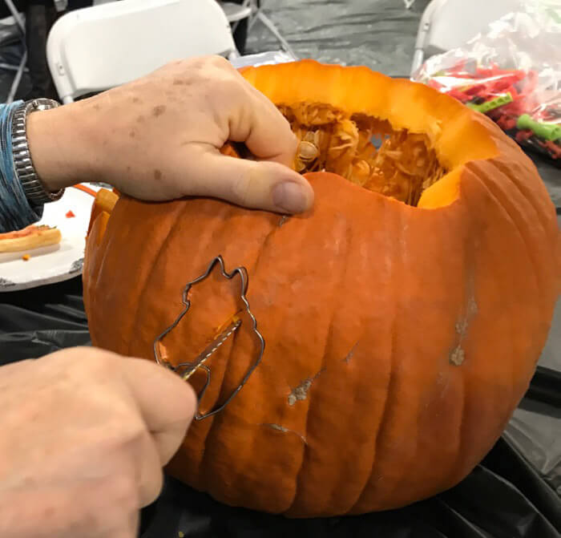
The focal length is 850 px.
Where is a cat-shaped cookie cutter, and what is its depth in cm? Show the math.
Position in the image: (216, 341)
Opposite edges: (195, 419), (221, 257)
Size in the image = √((221 - 195)² + (419 - 257)²) = 164 px
Actual size ≈ 9.2 cm
Distance from the camera = focal length × actual size / size in the image = 850 × 9.2 / 164 = 47.7 cm
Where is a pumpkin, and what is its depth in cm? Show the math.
Position in the image: (346, 301)
Opposite edges: (170, 464), (529, 159)
Size in the image = √((529 - 170)² + (464 - 159)²) = 471 px
Actual size ≈ 27.5 cm
Distance from the camera = focal length × actual size / size in the image = 850 × 27.5 / 471 = 49.6 cm
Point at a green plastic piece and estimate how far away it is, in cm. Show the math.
Position in the image: (491, 103)
Opposite edges: (470, 107), (511, 98)
Size in the image = √((511 - 470)² + (107 - 98)²) = 42 px
Actual size ≈ 4.8 cm
Distance from the camera = focal length × actual size / size in the image = 850 × 4.8 / 42 = 97.1 cm
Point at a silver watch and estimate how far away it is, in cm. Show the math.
Position in the image: (25, 155)
Opposite edges: (26, 102), (34, 204)
Size in the image = √((34 - 26)² + (204 - 102)²) = 102 px
Actual size ≈ 6.7 cm
Distance from the camera = focal length × actual size / size in the image = 850 × 6.7 / 102 = 55.8 cm
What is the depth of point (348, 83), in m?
0.576
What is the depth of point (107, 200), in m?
0.584
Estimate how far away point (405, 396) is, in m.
0.483
